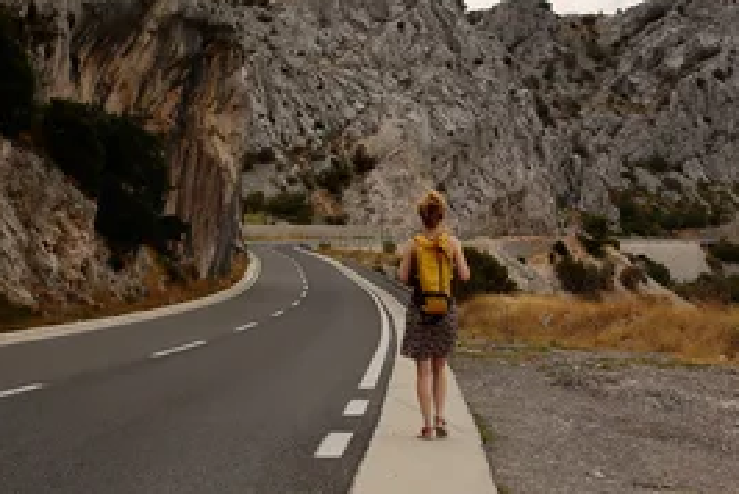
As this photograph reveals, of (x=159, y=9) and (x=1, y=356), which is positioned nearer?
(x=1, y=356)

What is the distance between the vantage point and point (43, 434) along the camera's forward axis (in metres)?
8.40

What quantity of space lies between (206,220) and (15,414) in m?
37.3

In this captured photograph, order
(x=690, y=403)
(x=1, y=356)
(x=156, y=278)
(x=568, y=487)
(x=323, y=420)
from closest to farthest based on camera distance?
(x=568, y=487), (x=323, y=420), (x=690, y=403), (x=1, y=356), (x=156, y=278)

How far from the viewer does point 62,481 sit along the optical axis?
656 cm

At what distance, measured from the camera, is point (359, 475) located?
6.99m

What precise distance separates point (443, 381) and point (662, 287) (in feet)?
192

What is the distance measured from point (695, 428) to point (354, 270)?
43245mm

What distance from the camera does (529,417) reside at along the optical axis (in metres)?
10.9

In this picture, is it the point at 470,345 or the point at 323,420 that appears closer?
the point at 323,420

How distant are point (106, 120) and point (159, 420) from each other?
25.6 metres

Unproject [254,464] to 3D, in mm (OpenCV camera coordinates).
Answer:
(-736, 1408, 7386)

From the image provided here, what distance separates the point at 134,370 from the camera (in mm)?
13952

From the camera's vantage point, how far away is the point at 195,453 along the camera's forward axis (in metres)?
7.71

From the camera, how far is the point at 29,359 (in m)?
15.4

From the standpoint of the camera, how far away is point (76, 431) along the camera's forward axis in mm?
8611

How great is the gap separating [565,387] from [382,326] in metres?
9.45

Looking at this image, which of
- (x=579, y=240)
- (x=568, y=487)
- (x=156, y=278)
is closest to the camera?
(x=568, y=487)

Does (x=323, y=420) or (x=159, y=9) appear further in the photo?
(x=159, y=9)

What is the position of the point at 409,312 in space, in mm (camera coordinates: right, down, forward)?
(332, 523, 9056)

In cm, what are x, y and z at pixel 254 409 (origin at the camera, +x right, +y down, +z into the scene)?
(-103, 147, 1033)

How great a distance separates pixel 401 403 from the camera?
435 inches

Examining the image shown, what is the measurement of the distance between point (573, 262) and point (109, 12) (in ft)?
100
